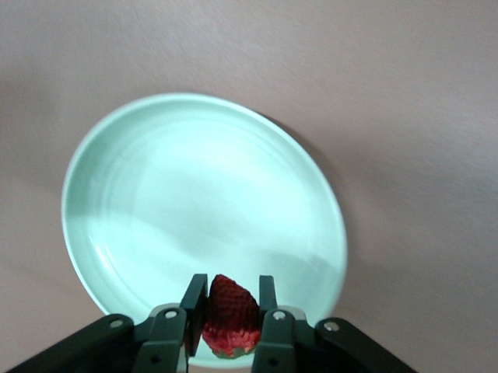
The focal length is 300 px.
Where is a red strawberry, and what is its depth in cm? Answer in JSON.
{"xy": [229, 314], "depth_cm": 14.5}
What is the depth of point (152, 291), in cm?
24.4
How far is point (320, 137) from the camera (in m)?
0.191
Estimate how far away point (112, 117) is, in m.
0.187
